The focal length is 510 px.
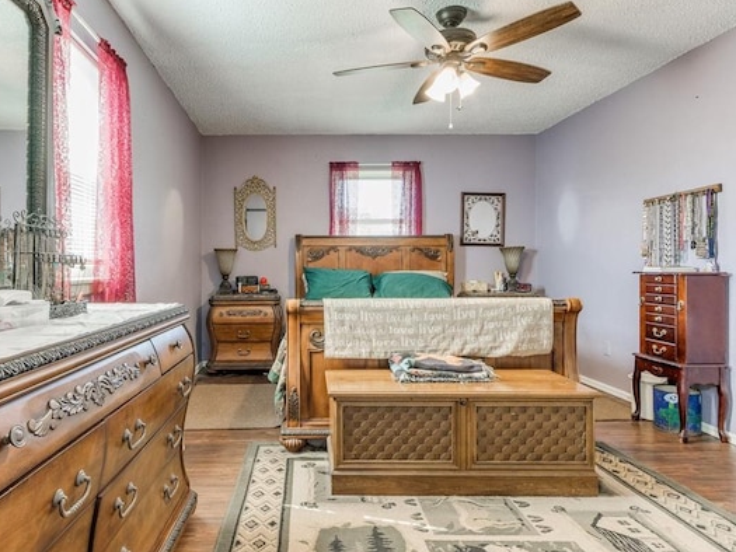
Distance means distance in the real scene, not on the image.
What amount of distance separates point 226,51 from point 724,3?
305cm

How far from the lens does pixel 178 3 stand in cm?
277

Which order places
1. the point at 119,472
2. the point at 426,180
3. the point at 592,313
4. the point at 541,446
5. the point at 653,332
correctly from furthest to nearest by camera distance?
1. the point at 426,180
2. the point at 592,313
3. the point at 653,332
4. the point at 541,446
5. the point at 119,472

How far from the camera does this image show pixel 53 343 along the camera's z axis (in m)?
0.99

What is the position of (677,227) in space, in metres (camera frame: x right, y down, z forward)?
(2.21, -0.35, 3.60)

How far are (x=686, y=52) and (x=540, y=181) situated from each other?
232cm

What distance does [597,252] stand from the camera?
15.2 feet

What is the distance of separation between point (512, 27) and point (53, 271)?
237cm

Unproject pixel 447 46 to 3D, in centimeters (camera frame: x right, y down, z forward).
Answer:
(47, -135, 294)

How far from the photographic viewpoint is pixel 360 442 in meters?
2.36

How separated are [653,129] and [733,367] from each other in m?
1.85

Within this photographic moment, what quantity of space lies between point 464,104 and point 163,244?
117 inches

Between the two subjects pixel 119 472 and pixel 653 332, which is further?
pixel 653 332

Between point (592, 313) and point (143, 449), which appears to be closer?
point (143, 449)

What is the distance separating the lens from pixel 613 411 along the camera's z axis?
3.82 metres

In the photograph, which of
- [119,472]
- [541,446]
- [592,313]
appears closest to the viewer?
[119,472]

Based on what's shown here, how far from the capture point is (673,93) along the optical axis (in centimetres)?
367

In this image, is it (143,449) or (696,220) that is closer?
(143,449)

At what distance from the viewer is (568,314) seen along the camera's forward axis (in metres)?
2.89

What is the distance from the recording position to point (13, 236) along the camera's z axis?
1560mm

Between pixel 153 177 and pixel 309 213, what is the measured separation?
2.19m

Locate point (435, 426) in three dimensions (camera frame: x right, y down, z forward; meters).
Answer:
(0.31, 0.69, 2.34)

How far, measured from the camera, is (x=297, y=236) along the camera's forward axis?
5.54 m
